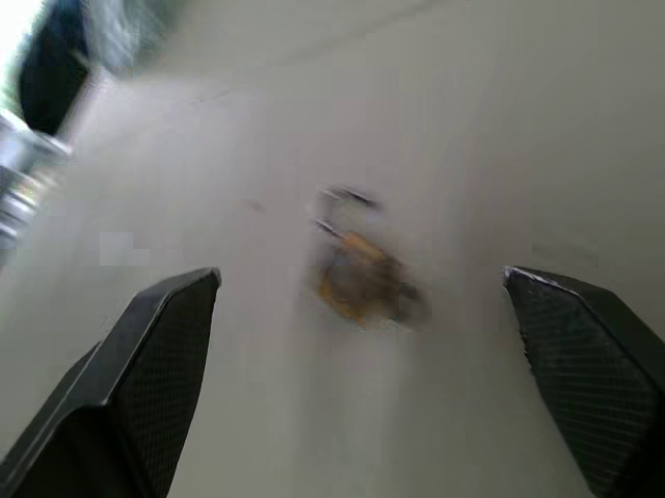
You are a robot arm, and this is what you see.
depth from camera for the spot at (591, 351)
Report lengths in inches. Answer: The depth is 2.7 in.
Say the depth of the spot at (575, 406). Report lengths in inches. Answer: Estimated at 2.8 in.
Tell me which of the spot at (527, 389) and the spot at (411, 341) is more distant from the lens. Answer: The spot at (411, 341) is deeper.
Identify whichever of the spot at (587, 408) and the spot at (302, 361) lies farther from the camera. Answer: The more distant is the spot at (302, 361).
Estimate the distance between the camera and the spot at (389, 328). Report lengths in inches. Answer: Roughly 4.6 in from the viewpoint.
